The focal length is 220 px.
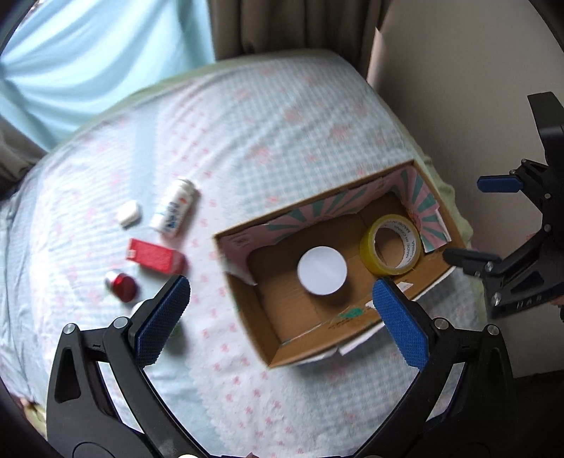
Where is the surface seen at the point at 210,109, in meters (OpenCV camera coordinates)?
(-0.173, -0.258, 0.458)

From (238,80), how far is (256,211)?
1.271 feet

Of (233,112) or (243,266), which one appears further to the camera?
(233,112)

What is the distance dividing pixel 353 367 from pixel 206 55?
1065mm

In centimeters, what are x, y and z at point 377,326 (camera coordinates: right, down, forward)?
(11.1, 12.9, 21.3)

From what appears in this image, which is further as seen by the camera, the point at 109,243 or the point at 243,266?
the point at 109,243

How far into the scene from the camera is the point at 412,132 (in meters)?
0.61

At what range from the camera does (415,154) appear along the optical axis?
40.3 cm

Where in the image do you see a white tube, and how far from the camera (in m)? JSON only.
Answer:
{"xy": [173, 206], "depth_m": 0.333}

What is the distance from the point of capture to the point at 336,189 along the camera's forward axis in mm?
270

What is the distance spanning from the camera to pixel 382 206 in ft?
1.17

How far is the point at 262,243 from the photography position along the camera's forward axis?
0.32 m

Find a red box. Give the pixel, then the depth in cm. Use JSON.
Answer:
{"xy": [155, 256], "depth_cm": 30.6}

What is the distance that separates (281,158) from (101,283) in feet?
1.49

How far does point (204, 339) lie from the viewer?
0.29 meters

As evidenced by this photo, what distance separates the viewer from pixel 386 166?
0.39 metres

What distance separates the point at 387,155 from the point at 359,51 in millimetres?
507

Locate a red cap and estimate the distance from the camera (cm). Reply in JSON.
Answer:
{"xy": [122, 284], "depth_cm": 28.6}

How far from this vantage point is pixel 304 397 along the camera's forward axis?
25.2 cm

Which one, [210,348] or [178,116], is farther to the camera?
[178,116]
